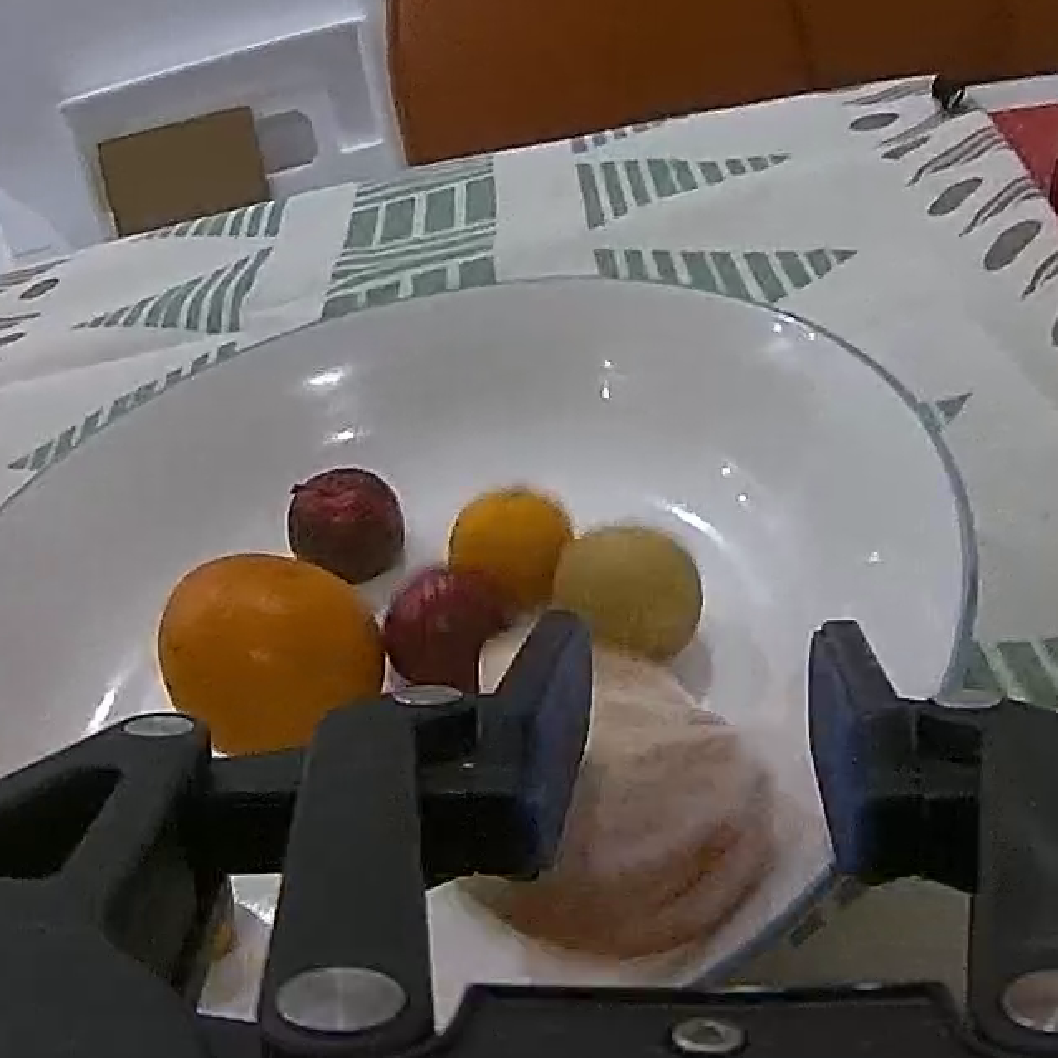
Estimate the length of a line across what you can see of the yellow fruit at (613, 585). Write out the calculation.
Real size ≈ 2.7 cm
Edge pixels: (556, 570), (702, 608)
Apparent size = √((702 − 556)² + (608 − 570)²) = 151 px
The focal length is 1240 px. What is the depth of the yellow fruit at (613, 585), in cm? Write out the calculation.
Distance from the camera = focal length × real size / apparent size = 1240 × 2.7 / 151 = 22.2 cm
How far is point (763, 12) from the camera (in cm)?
72.9
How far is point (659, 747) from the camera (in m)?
0.125
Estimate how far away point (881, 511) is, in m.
0.214
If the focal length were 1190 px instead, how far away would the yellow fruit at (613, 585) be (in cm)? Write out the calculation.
Distance from the camera = focal length × real size / apparent size = 1190 × 2.7 / 151 = 21.3 cm
